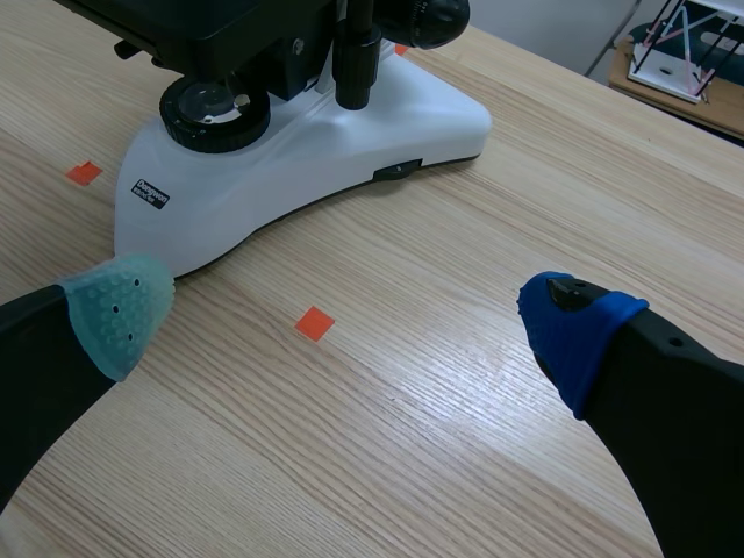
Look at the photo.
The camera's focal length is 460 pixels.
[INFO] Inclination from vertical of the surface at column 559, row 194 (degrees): 90°
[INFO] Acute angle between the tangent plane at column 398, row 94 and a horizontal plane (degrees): 10°
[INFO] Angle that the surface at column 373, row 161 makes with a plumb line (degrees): 4°
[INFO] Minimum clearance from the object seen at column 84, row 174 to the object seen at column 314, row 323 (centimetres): 19.6 cm
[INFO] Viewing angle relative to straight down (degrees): 30°
